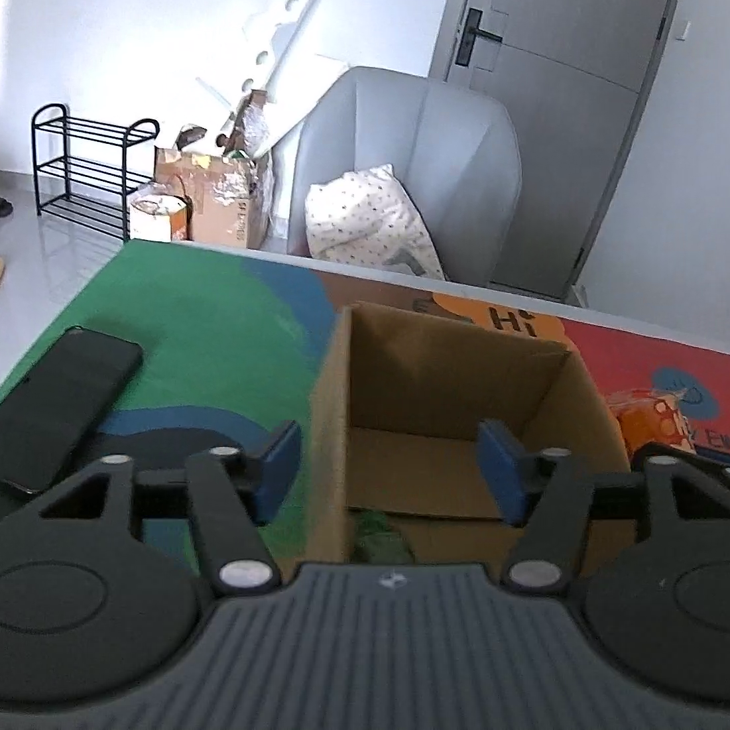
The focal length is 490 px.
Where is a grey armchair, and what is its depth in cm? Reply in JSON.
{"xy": [446, 138], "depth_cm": 103.5}
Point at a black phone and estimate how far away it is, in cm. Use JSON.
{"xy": [66, 393], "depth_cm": 29.4}
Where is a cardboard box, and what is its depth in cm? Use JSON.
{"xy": [405, 387], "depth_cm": 32.6}
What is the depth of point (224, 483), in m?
0.085
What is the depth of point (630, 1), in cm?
150.9
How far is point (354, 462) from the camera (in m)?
0.318
